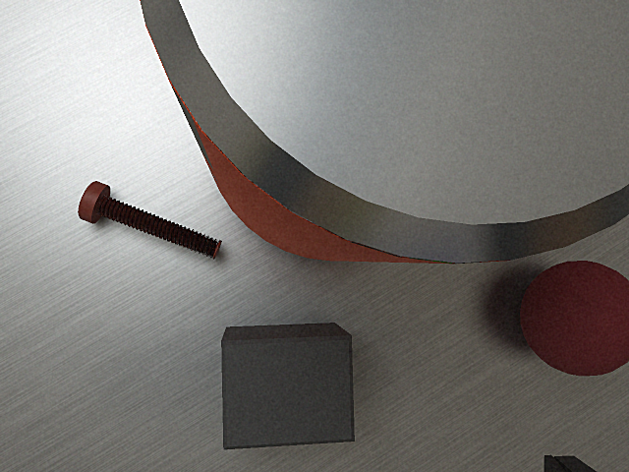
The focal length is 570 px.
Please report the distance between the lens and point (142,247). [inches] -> 6.4 in
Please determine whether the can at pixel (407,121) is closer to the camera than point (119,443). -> yes
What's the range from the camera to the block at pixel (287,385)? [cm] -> 13.6 cm
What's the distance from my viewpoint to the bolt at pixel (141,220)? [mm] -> 154 mm
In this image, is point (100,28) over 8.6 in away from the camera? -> no
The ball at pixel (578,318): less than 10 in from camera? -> yes
